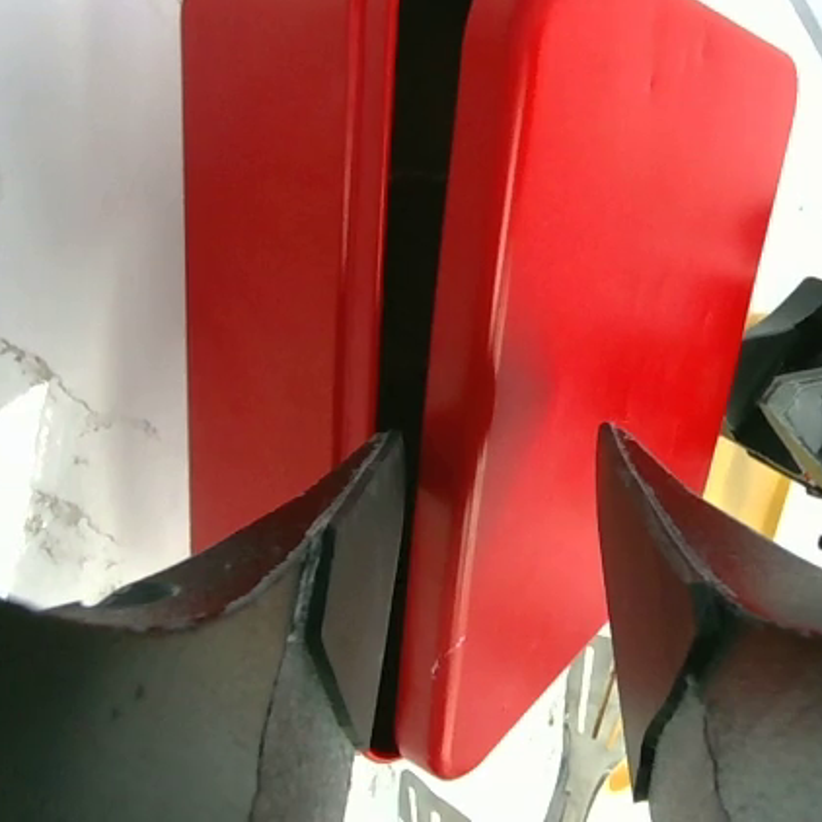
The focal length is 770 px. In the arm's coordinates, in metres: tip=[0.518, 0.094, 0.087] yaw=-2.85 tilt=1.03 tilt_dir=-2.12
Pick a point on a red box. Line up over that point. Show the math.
Red box: pixel (485, 158)
Where the gripper would land: (495, 452)
Gap right in the image ≈ -0.007 m
Gap up in the image ≈ 0.055 m
Image right, in the arm's axes = (cos(yaw), sin(yaw)) = (cos(-2.85), sin(-2.85)) = (-0.958, -0.287)
Image up, in the arm's axes = (-sin(yaw), cos(yaw)) = (0.287, -0.958)
Move = gap right × image right + gap up × image up = -0.007 × (-0.958, -0.287) + 0.055 × (0.287, -0.958) = (0.022, -0.051) m
Target = tip + move = (0.518, 0.094) + (0.022, -0.051) = (0.540, 0.043) m
Length of the move = √(0.022² + (-0.051)²) = 0.056 m
Lined up before the move (within 0.02 m)? 0.056 ≥ 0.02, so no
